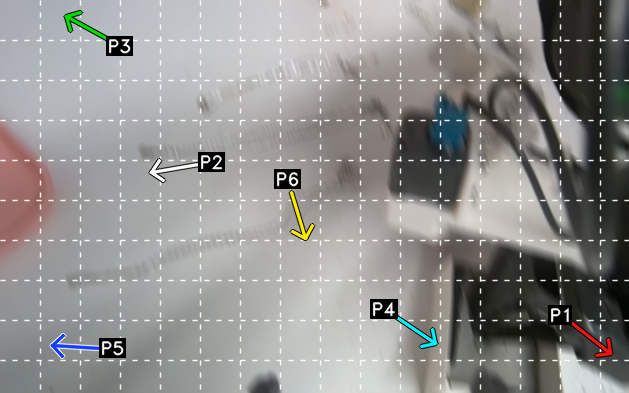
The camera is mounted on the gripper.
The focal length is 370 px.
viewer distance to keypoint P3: 34.4 centimeters.
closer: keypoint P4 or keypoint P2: Keypoint P4.
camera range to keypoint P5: 21.9 centimeters.
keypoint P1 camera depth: 13.0 centimeters.
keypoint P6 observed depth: 26.2 centimeters.
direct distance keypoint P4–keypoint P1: 10.4 centimeters.
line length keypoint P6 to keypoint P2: 11.2 centimeters.
